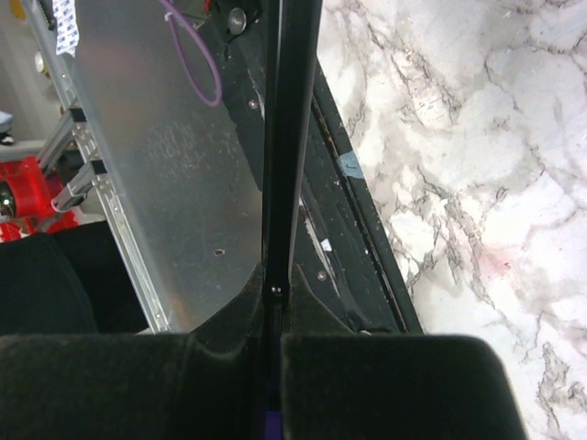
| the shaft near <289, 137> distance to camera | 83 mm |
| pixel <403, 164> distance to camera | 375 mm |
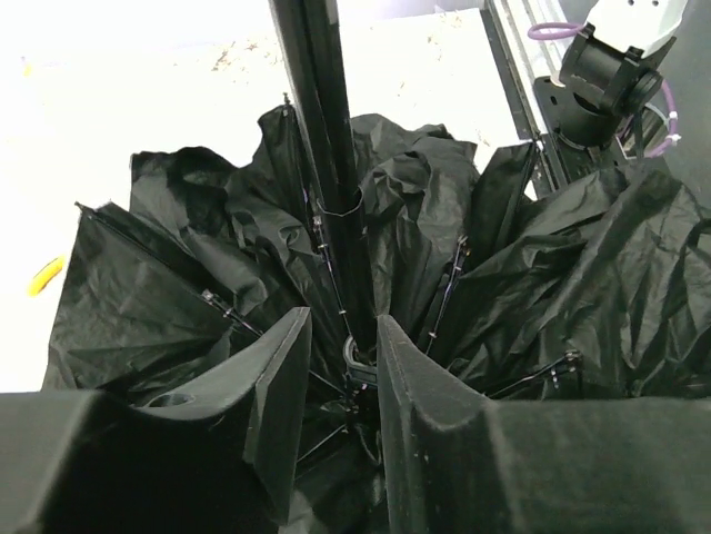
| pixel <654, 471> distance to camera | 31 mm |
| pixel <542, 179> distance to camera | 514 mm |
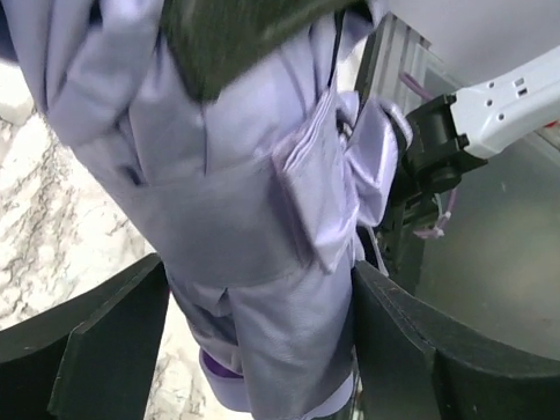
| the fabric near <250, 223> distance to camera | 95 mm |
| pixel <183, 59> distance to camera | 65 mm |
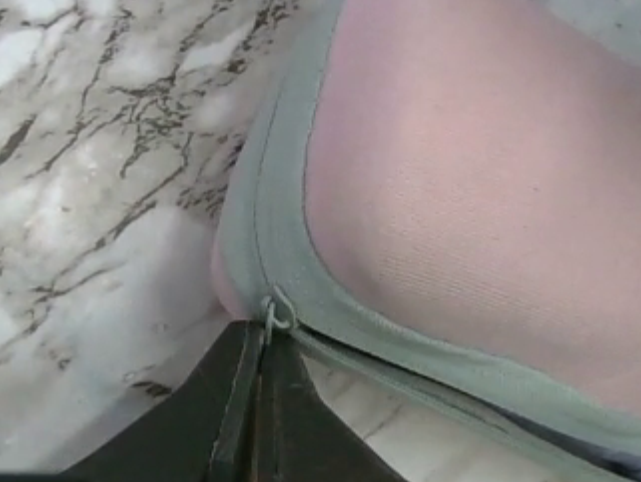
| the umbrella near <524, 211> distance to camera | 133 mm |
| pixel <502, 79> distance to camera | 135 mm |
